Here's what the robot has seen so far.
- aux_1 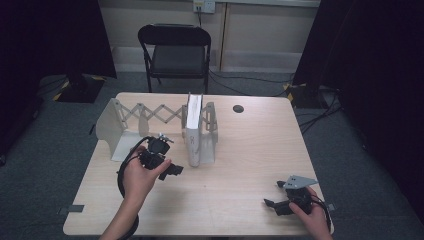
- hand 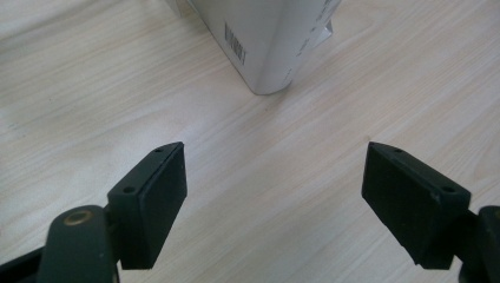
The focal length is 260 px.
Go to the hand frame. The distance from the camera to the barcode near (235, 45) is 178 millimeters.
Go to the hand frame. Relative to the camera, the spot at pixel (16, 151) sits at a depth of 172 millimeters.
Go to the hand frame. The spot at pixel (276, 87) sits 196 millimeters from the camera.
